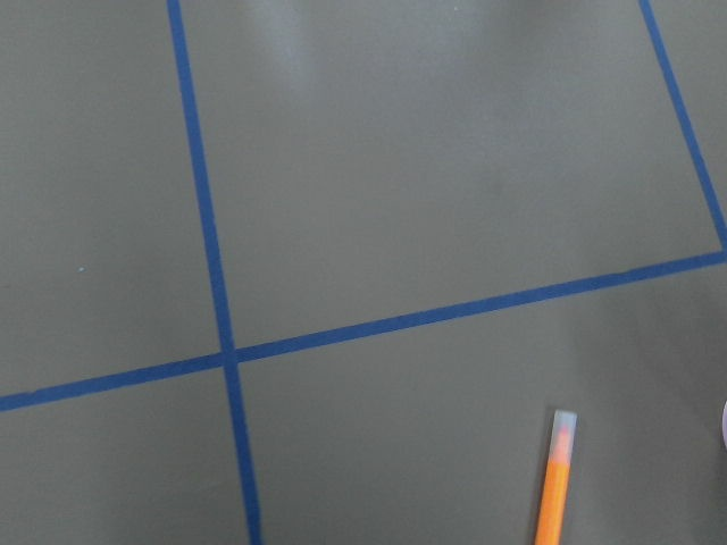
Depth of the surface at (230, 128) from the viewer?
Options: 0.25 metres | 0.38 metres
0.38 metres
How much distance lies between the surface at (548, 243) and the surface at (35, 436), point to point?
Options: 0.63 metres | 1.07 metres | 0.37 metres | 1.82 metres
0.37 metres
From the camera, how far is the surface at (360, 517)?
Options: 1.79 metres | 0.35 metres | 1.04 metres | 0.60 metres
0.35 metres
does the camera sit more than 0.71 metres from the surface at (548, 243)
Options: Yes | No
No
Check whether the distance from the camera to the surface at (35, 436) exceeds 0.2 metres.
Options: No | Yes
Yes
